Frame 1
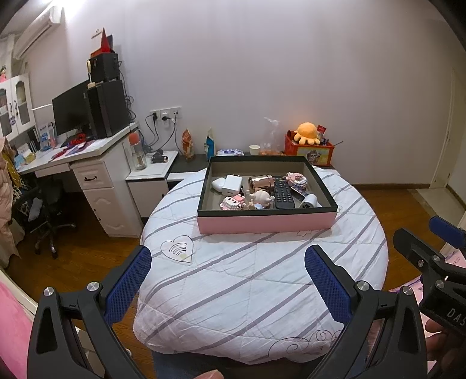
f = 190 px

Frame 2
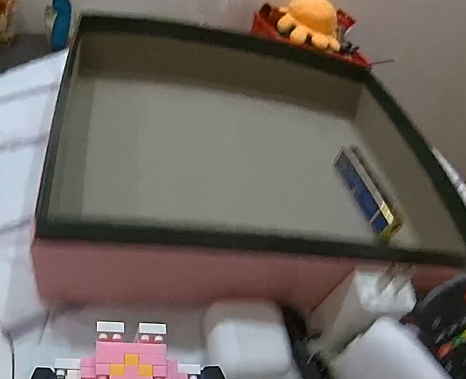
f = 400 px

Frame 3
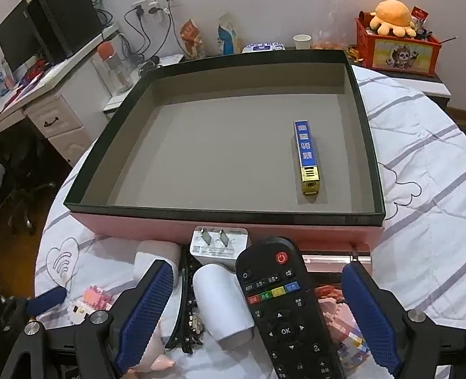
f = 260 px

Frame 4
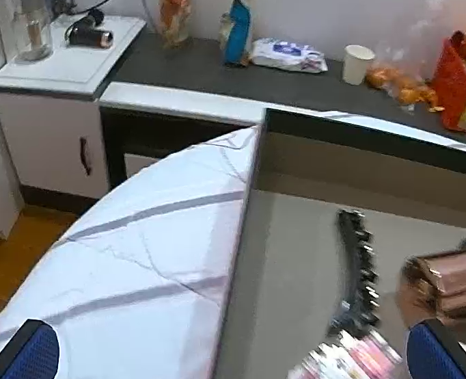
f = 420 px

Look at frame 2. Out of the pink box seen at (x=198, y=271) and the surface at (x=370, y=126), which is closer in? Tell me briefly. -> The pink box seen at (x=198, y=271), it seems.
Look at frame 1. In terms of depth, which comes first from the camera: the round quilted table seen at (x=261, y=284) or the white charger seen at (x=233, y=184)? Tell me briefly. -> It looks like the round quilted table is nearer.
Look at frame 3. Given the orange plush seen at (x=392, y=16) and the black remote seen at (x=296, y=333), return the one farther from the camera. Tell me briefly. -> The orange plush is more distant.
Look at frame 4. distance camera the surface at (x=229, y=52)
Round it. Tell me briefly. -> Estimated at 101 cm.
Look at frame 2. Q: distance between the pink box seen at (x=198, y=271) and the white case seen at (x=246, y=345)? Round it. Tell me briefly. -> Estimated: 4 cm.
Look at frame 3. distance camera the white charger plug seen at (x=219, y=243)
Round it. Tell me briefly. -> Estimated at 17 cm.
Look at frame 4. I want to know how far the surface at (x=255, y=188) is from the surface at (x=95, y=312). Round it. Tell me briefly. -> Roughly 14 cm.
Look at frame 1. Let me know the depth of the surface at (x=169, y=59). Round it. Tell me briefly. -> Estimated at 100 cm.
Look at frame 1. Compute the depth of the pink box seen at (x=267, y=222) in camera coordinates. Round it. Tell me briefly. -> Maybe 34 cm.
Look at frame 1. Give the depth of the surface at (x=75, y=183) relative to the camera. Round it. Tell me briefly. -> Roughly 160 cm from the viewpoint.
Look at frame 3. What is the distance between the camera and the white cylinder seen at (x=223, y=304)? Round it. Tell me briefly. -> 15 cm from the camera.
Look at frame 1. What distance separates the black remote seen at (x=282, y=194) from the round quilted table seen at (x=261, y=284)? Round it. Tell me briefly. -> Around 23 cm, point to point.
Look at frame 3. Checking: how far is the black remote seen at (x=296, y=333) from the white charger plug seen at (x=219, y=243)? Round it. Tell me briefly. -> Around 8 cm.
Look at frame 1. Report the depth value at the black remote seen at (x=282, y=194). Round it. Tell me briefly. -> Its depth is about 43 cm.
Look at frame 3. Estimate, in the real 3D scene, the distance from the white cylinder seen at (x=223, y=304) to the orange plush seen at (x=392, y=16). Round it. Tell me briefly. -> About 105 cm apart.
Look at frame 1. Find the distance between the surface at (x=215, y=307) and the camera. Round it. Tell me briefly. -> 23 cm or so.
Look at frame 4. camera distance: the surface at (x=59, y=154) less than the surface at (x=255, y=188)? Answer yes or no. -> No.
